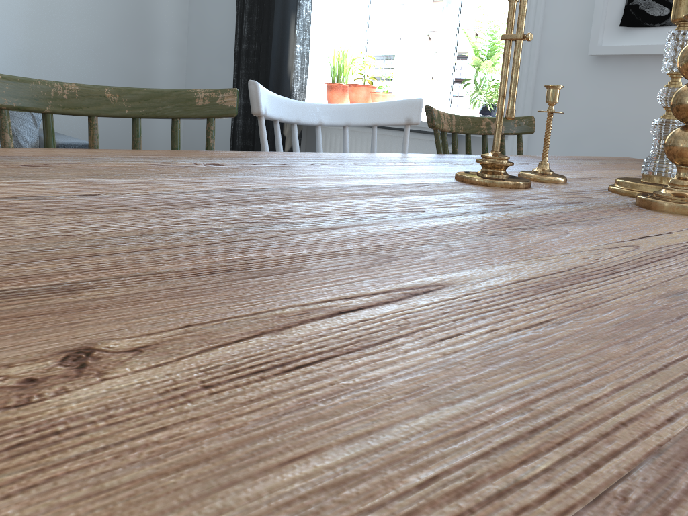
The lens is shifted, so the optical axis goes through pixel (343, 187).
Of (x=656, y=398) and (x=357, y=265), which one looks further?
(x=357, y=265)

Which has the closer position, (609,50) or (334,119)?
(334,119)

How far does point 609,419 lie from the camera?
0.64 feet

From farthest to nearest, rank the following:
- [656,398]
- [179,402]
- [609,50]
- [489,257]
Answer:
[609,50] > [489,257] > [656,398] > [179,402]

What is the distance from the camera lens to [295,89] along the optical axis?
346cm

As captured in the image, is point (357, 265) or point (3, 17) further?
point (3, 17)

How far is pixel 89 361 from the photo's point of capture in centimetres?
21

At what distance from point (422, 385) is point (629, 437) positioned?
67 millimetres

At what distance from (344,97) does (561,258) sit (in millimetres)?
3330

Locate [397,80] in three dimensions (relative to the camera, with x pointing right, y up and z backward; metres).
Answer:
(0.31, 0.61, -3.41)

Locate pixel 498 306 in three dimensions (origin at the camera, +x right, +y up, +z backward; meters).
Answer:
(0.08, -0.06, -0.31)

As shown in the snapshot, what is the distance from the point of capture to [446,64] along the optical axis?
340 cm

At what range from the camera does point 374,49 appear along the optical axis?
12.7ft

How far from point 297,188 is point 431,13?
305 centimetres

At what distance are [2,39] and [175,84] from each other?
1.26 meters

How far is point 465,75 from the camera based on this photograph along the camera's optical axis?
10.9ft

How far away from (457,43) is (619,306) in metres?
3.19

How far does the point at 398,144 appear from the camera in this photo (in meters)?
3.08

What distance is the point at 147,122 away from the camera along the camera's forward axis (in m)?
4.72

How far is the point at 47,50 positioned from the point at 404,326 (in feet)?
15.0

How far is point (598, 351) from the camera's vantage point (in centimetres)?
26

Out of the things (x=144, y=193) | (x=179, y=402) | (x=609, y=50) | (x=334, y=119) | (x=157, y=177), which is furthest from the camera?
(x=609, y=50)

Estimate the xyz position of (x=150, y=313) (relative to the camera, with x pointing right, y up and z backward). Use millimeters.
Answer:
(-85, -56, -261)
